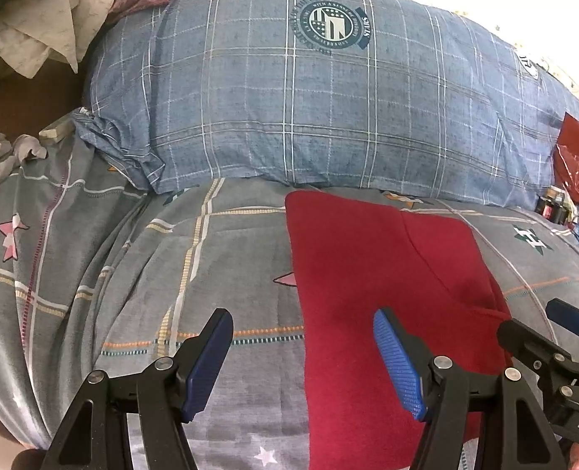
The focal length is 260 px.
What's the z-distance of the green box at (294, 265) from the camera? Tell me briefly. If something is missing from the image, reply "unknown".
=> unknown
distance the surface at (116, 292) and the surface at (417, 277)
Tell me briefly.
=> ~31.3 cm
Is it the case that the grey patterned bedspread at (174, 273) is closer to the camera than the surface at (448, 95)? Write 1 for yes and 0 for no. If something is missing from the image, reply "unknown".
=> 1
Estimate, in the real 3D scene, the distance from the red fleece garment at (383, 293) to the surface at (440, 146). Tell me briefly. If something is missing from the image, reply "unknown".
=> Close to 41.7 cm.
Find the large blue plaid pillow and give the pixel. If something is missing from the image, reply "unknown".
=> (320, 97)
